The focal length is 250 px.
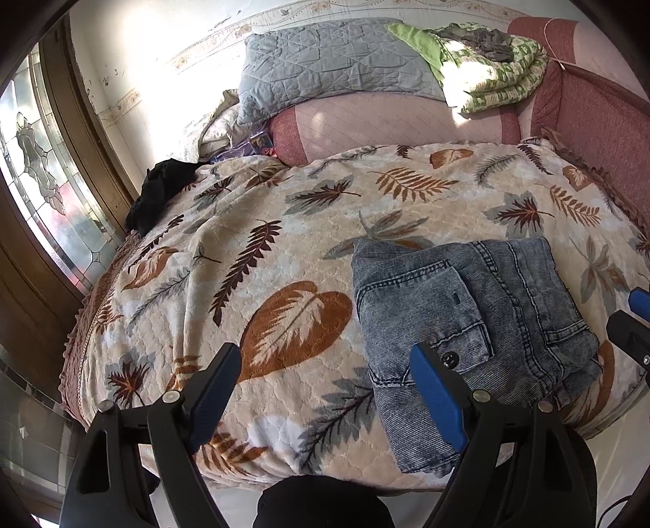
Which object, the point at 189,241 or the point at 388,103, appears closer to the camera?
the point at 189,241

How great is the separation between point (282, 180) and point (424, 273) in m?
0.49

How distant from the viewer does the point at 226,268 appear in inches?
15.14

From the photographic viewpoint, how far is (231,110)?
64.0 cm

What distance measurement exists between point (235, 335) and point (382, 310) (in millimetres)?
178

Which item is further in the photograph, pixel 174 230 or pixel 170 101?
pixel 170 101

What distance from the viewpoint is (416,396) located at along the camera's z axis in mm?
170

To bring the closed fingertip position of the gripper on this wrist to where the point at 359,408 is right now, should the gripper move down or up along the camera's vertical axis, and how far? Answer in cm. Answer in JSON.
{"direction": "down", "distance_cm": 8.3}

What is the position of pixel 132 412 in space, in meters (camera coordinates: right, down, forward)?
(-0.069, 0.048, 0.060)

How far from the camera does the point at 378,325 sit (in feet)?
0.70

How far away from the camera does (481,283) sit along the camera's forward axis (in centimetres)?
19.6

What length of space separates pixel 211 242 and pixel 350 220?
243mm

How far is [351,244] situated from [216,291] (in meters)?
0.21

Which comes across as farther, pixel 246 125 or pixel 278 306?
pixel 246 125

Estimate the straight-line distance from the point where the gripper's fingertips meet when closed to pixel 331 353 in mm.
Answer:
119

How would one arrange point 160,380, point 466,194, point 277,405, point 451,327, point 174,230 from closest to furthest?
point 451,327
point 277,405
point 160,380
point 466,194
point 174,230

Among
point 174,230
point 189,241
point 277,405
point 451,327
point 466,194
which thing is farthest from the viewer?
point 174,230

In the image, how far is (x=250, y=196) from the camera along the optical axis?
0.53 meters

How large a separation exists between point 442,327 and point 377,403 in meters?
0.08

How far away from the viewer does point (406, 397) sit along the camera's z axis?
0.562 feet

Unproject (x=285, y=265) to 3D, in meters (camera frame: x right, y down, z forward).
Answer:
(-0.056, -0.021, 0.363)

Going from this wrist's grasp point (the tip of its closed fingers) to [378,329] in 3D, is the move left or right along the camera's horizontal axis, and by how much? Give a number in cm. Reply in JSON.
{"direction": "right", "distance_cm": 4.8}

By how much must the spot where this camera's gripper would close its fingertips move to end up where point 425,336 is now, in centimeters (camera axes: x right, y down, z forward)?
(8.3, 1.2, 5.8)

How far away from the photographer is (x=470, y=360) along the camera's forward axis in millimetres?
163

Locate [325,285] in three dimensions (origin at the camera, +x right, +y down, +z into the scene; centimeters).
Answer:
(0.2, 0.8, 31.5)

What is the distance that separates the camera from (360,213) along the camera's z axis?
409 millimetres

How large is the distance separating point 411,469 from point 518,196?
0.48 m
